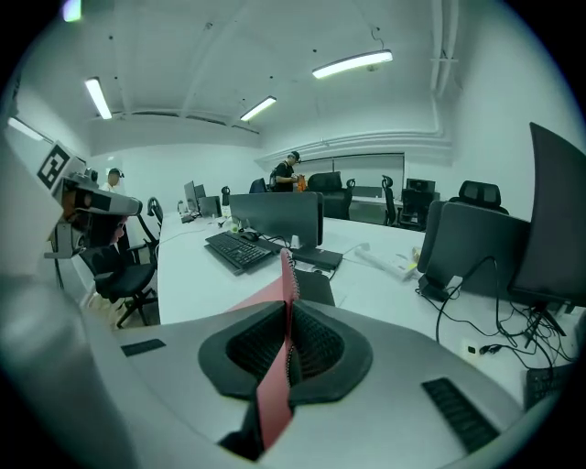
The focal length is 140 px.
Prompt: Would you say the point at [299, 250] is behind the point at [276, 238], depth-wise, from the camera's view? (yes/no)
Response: no

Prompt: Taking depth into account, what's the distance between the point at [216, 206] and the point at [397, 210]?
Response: Approximately 281.4 cm.

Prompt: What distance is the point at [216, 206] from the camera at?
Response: About 129.5 cm.

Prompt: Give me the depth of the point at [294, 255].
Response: Its depth is about 53.3 cm.

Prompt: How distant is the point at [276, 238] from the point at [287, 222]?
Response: roughly 13.0 cm

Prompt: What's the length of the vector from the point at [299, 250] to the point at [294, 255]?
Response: My estimate is 3.9 cm.

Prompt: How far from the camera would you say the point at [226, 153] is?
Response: The camera is 366.7 cm from the point at [226, 153].

